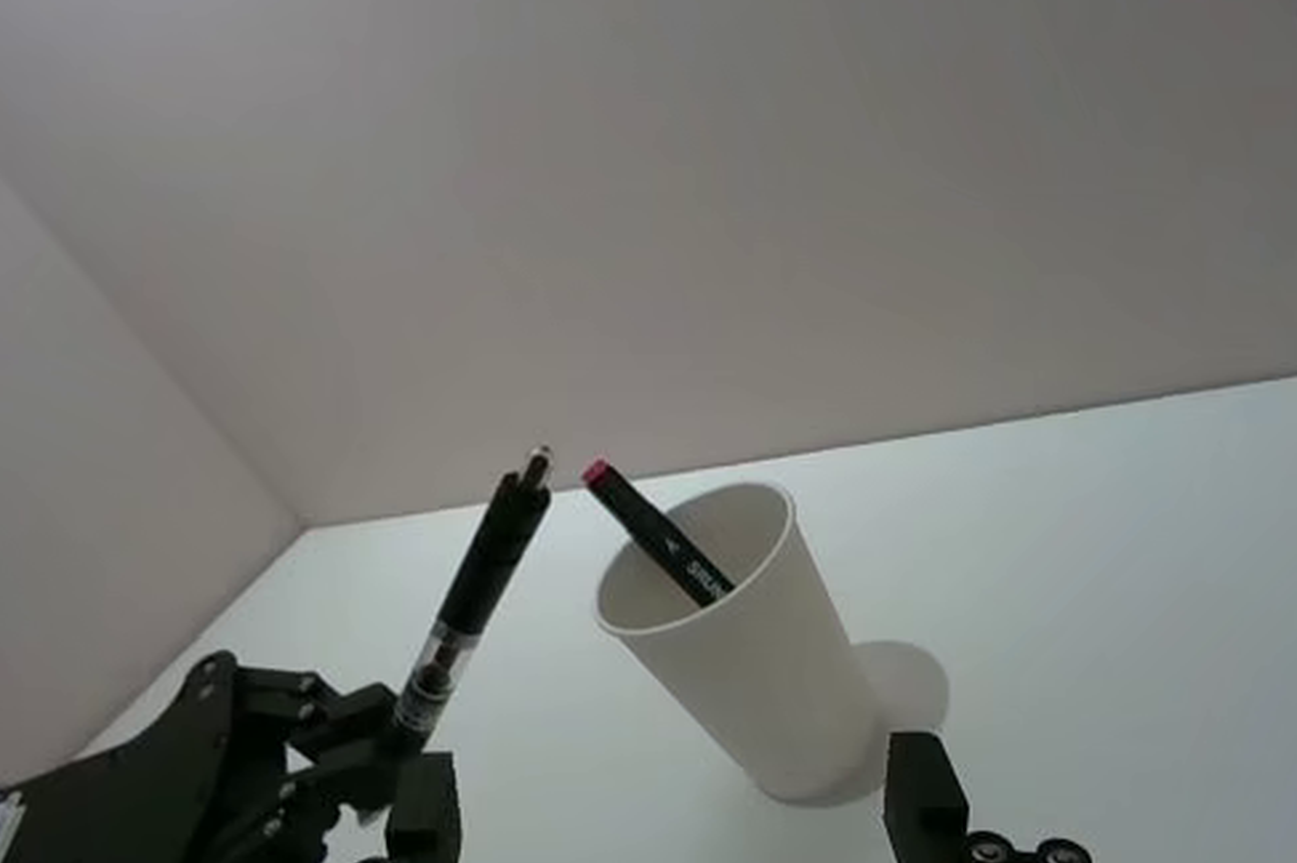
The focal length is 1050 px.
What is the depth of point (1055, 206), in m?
0.486
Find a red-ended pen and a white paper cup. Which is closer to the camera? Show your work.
Red-ended pen: pixel (643, 520), depth ≈ 43.9 cm
White paper cup: pixel (763, 667), depth ≈ 39.0 cm
Depths: 39.0 < 43.9
Answer: white paper cup
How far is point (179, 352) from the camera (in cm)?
95.6
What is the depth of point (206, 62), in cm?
68.9
